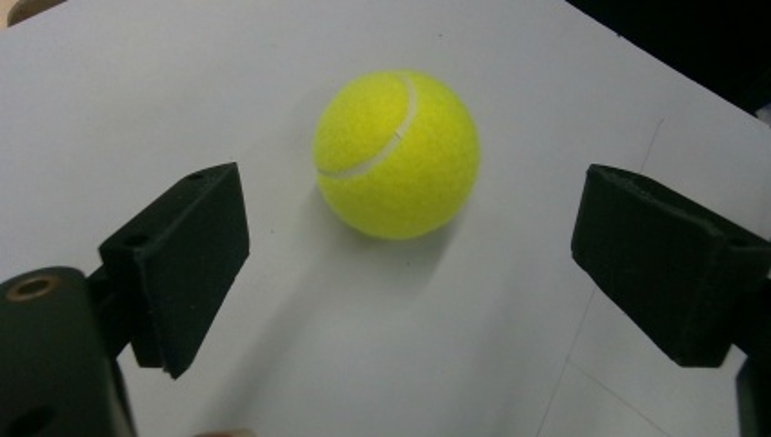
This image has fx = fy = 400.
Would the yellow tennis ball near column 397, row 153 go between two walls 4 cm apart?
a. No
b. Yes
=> a. No
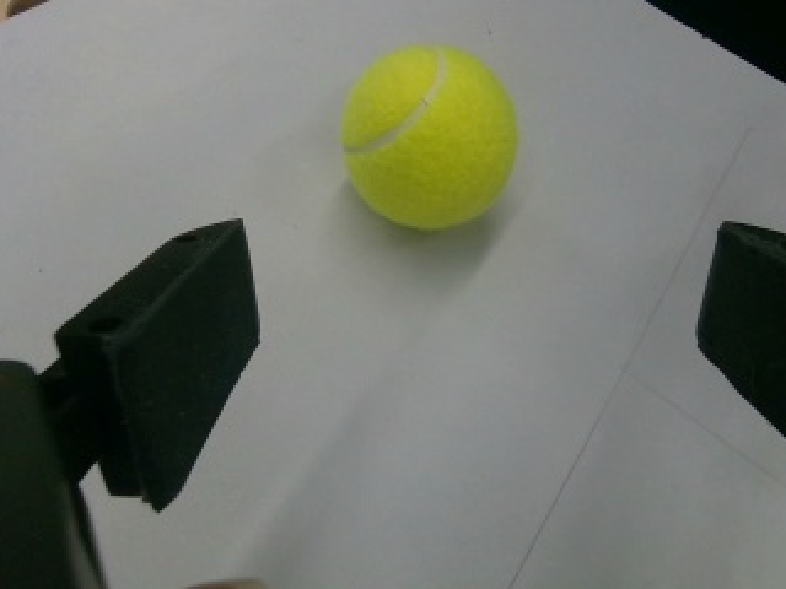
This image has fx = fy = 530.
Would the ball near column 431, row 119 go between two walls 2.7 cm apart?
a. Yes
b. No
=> b. No
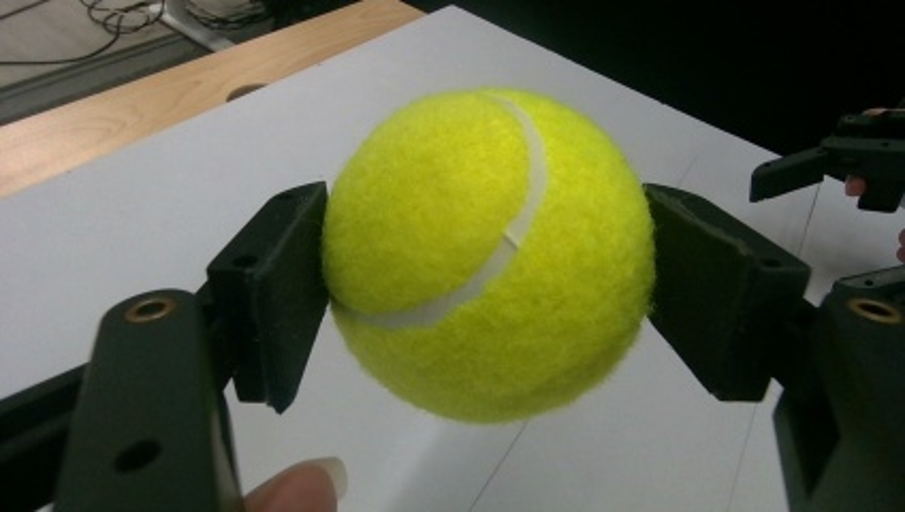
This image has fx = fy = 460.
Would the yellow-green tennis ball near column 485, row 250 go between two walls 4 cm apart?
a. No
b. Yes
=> a. No
